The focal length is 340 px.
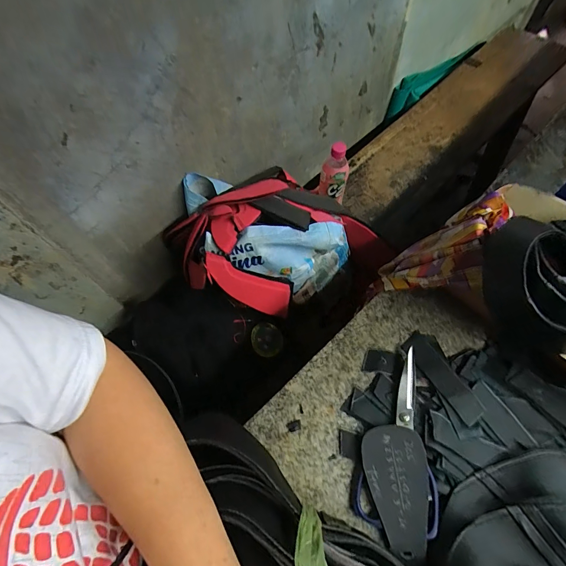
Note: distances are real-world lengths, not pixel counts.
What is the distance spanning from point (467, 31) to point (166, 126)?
124.6 centimetres

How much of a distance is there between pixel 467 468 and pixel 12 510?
39.3 cm

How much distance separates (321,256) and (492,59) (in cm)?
106.6

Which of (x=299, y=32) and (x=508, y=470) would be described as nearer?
(x=508, y=470)

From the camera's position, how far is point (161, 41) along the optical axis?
49.5 centimetres

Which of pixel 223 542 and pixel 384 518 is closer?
pixel 223 542

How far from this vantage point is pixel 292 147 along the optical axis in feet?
2.822

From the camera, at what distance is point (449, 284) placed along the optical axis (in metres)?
0.409

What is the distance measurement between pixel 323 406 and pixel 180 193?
538 millimetres

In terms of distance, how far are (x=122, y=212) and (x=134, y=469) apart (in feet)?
1.710

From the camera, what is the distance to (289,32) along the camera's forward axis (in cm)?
66.5

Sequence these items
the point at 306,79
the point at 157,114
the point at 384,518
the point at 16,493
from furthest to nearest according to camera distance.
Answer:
the point at 306,79 → the point at 157,114 → the point at 384,518 → the point at 16,493

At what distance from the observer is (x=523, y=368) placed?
400 mm

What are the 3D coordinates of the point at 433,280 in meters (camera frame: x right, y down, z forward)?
(0.183, -0.003, 0.418)

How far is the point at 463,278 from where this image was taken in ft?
1.300

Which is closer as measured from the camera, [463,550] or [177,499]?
[177,499]

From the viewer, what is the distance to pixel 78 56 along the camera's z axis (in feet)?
1.531

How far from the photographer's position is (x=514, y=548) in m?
0.306

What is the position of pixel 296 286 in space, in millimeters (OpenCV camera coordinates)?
(26, 7, 653)

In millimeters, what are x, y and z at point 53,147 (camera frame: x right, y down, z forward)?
(-336, -198, 485)

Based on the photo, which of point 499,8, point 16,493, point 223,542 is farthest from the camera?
point 499,8

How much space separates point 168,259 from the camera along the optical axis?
0.824 metres

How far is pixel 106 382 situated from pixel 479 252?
40.3 centimetres
